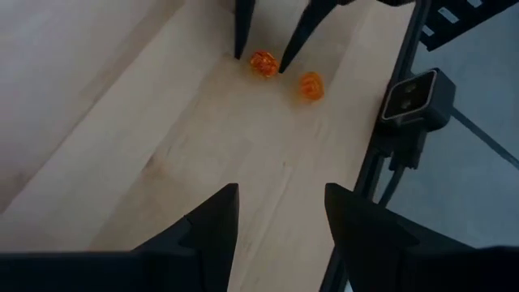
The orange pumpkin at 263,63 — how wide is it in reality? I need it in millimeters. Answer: 23 mm
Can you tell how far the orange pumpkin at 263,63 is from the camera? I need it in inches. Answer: 8.3 in
